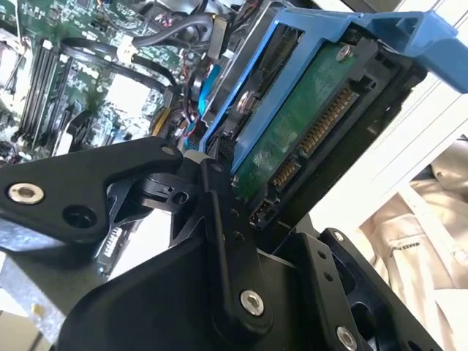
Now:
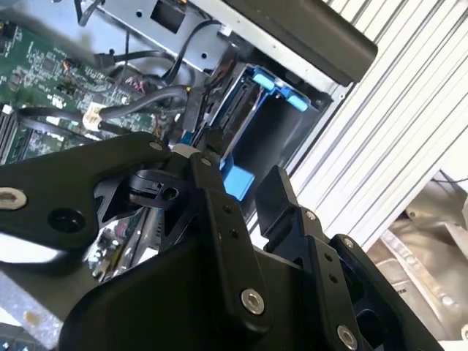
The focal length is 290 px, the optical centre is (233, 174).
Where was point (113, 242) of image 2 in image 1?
hidden
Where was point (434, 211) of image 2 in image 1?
[464, 172]
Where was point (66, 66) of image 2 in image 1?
[99, 2]
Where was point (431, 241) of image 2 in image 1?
[456, 202]
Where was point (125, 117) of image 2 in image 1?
[155, 55]
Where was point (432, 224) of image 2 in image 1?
[459, 185]
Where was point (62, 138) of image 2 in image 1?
[97, 74]
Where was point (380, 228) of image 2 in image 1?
[400, 181]
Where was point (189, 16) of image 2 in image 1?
out of view
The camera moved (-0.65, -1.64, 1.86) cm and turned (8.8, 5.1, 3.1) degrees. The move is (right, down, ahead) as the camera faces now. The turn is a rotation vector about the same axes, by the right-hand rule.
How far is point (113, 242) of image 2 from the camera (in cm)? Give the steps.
Match in image 1: hidden, so can't triangulate
Estimated depth: about 39.7 cm
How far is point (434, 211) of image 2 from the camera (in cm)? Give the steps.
Match in image 1: (464, 172)
Lens distortion: small
Corrected for the turn = (464, 172) rotated by (-8.8, -5.1, -3.1) degrees = (427, 204)
Parallax in x = 427 - 434 = -7 px, too small to triangulate
Estimated depth: about 72.2 cm
